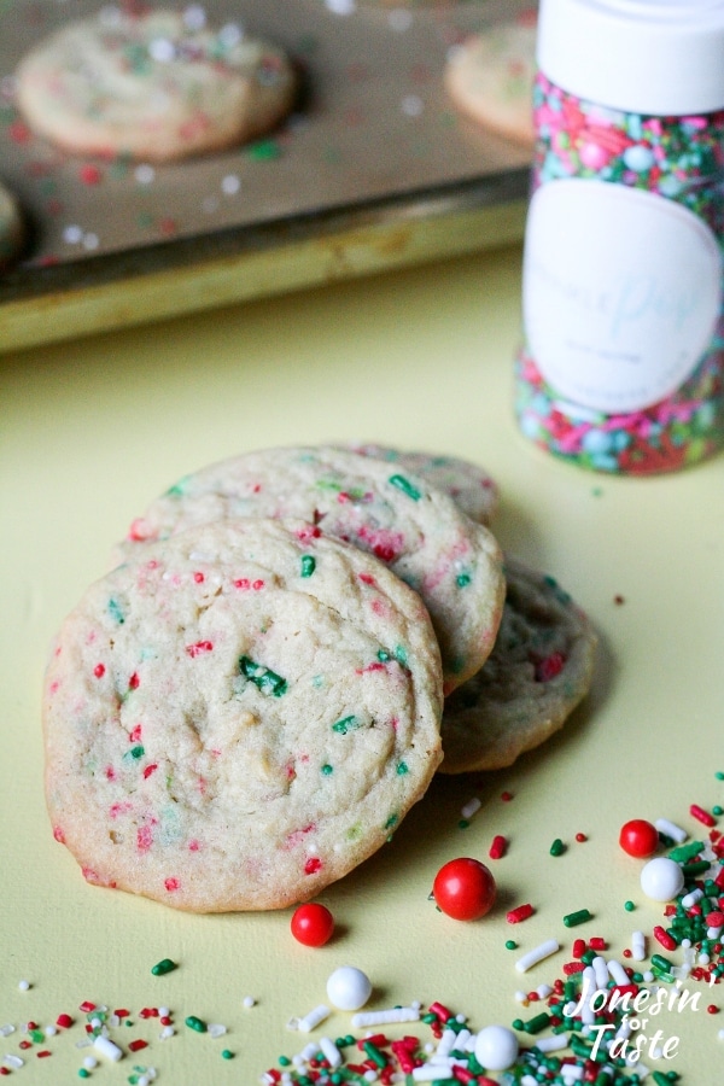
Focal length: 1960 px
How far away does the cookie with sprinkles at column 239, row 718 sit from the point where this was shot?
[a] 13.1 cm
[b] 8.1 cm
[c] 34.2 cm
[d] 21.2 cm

[c]

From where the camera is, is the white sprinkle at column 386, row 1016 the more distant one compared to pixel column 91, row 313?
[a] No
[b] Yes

[a]

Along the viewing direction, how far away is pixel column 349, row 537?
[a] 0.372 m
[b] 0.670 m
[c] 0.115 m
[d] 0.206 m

[a]

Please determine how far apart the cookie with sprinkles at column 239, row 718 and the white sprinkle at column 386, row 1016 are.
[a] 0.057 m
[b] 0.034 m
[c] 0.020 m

[a]

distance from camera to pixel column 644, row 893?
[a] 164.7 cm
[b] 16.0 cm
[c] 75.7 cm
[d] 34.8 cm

[d]

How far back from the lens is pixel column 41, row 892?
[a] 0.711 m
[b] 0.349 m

[b]

